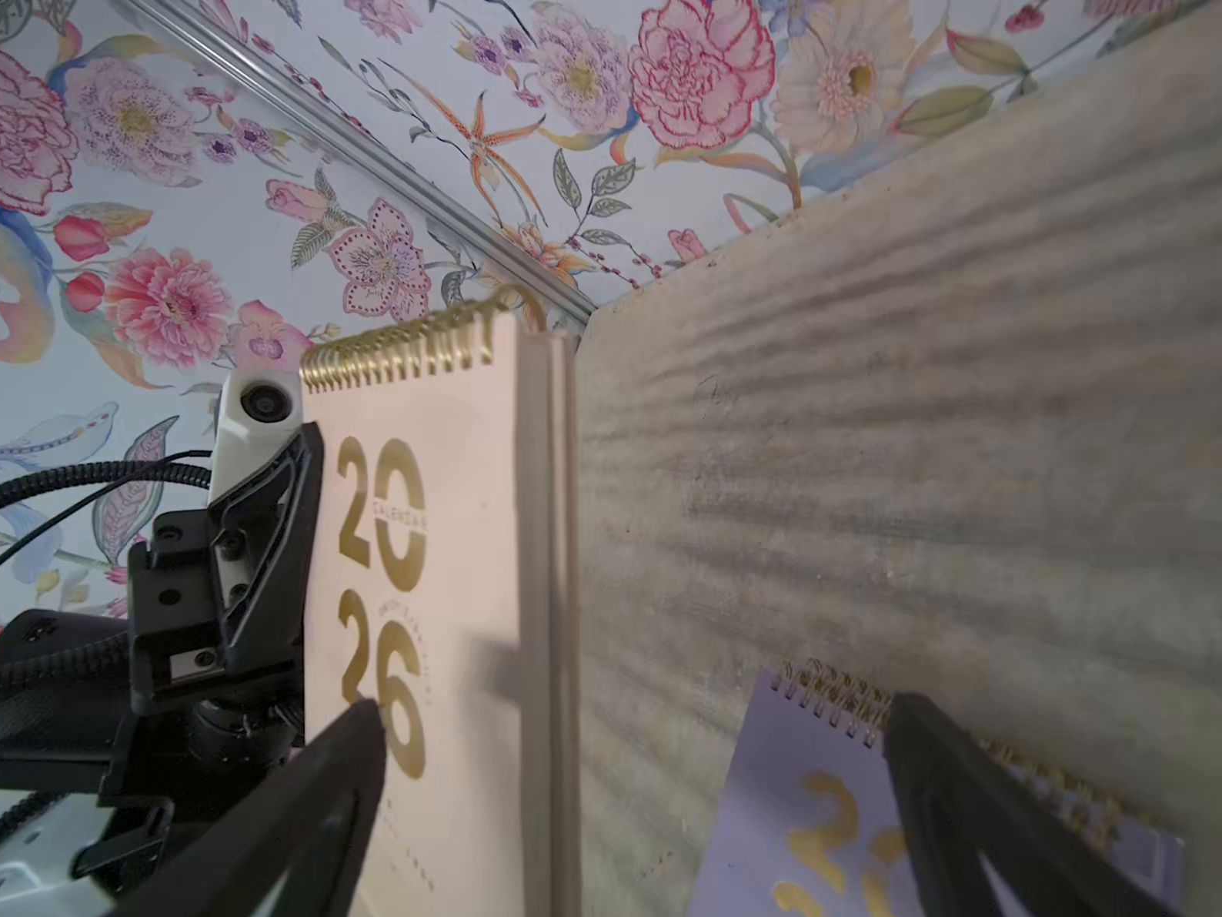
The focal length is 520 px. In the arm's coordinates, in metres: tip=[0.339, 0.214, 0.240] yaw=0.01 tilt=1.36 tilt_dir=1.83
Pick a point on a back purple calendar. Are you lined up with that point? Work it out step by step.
Back purple calendar: pixel (806, 851)
Going straight down, the gripper lands at: (1064, 875)
Gap right in the image ~ -0.078 m
Gap up in the image ~ 0.010 m
Image right, in the arm's axes = (cos(yaw), sin(yaw)) = (cos(0.01), sin(0.01)) = (1.000, 0.010)
Image up, in the arm's axes = (-sin(yaw), cos(yaw)) = (-0.010, 1.000)
Move = gap right * image right + gap up * image up = -0.078 * (1.000, 0.010) + 0.010 * (-0.010, 1.000) = (-0.078, 0.009) m
New position = tip + move = (0.339, 0.214) + (-0.078, 0.009) = (0.261, 0.223) m
Distance to move = sqrt((-0.078)**2 + 0.009**2) = 0.079 m
Lined up (within 0.02 m)? 0.079 >= 0.02, so no
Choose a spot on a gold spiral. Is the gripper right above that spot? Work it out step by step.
Gold spiral: pixel (421, 348)
Going straight down, the gripper lands at: (1064, 875)
Gap right in the image ~ -0.006 m
Gap up in the image ~ 0.067 m
Image right, in the arm's axes = (cos(yaw), sin(yaw)) = (cos(0.01), sin(0.01)) = (1.000, 0.010)
Image up, in the arm's axes = (-sin(yaw), cos(yaw)) = (-0.010, 1.000)
Move = gap right * image right + gap up * image up = -0.006 * (1.000, 0.010) + 0.067 * (-0.010, 1.000) = (-0.007, 0.067) m
New position = tip + move = (0.339, 0.214) + (-0.007, 0.067) = (0.332, 0.281) m
Distance to move = sqrt((-0.007)**2 + 0.067**2) = 0.067 m
Lined up (within 0.02 m)? 0.067 >= 0.02, so no
